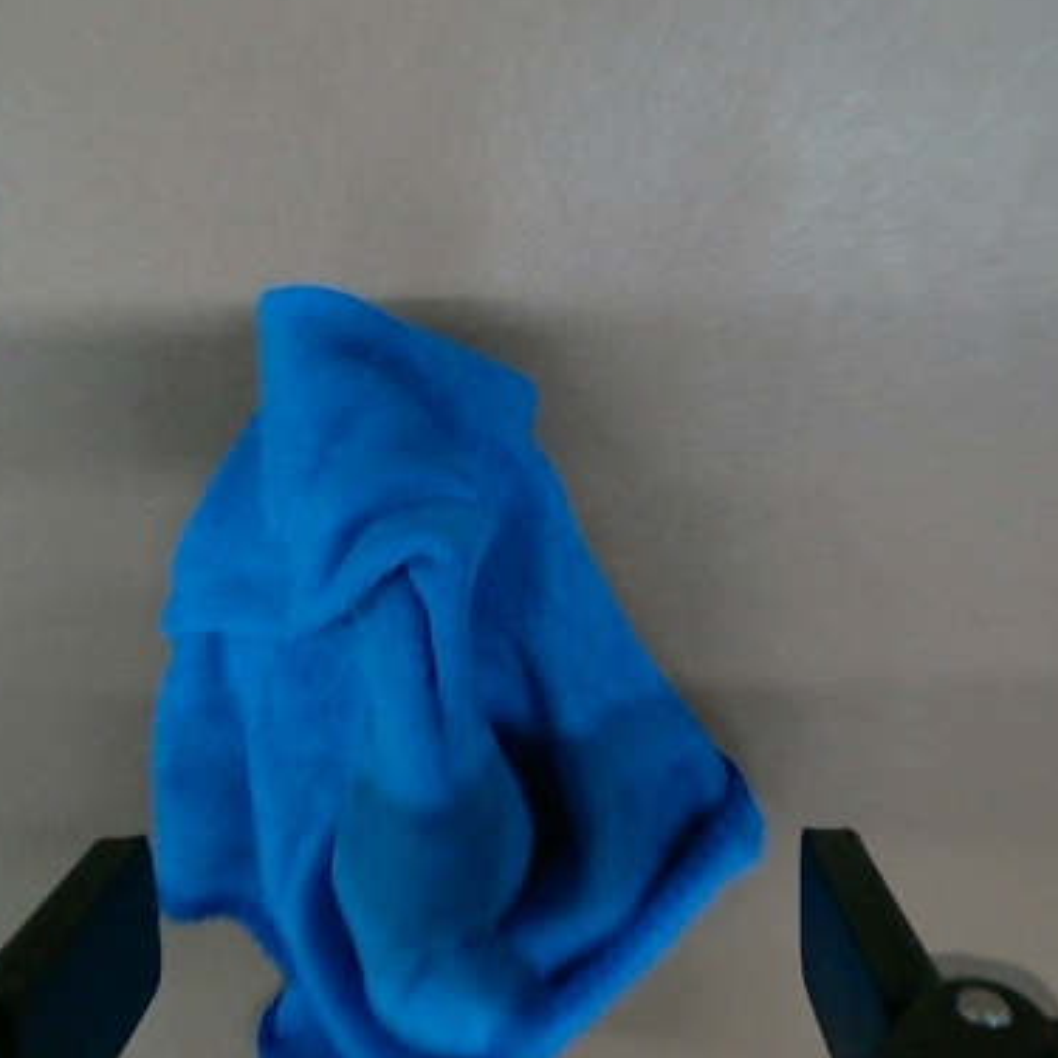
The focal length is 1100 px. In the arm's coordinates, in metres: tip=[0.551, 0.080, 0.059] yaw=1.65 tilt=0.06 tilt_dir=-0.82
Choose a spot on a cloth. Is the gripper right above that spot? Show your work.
Cloth: at (435, 774)
Going straight down, the gripper lands at: (479, 853)
Gap right in the picture ≈ -0.005 m
Gap up in the picture ≈ 0.016 m
Picture right, in the arm's axes = (cos(yaw), sin(yaw)) = (cos(1.65), sin(1.65)) = (-0.079, 0.997)
Picture up, in the arm's axes = (-sin(yaw), cos(yaw)) = (-0.997, -0.079)
Move = gap right × picture right + gap up × picture up = -0.005 × (-0.079, 0.997) + 0.016 × (-0.997, -0.079) = (-0.016, -0.006) m
Target = tip + move = (0.551, 0.080) + (-0.016, -0.006) = (0.535, 0.074) m
Length of the move = √((-0.016)² + (-0.006)²) = 0.017 m
Lined up (within 0.02 m)? 0.017 < 0.02, so yes
